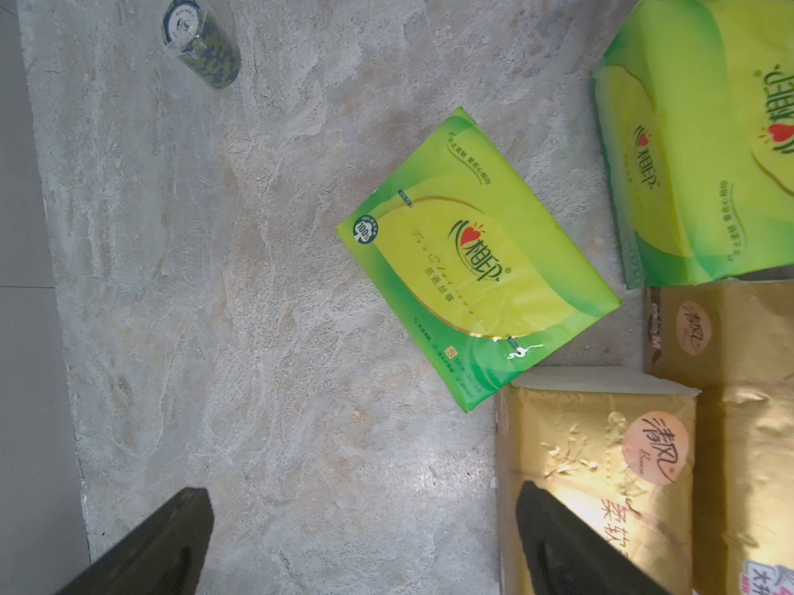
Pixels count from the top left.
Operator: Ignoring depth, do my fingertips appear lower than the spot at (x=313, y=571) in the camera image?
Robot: no
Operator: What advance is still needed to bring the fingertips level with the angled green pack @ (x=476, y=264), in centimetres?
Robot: 10.6
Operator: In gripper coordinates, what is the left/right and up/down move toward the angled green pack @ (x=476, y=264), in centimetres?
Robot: right: 5.8 / up: 2.7
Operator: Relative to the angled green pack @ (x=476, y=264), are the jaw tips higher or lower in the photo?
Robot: lower
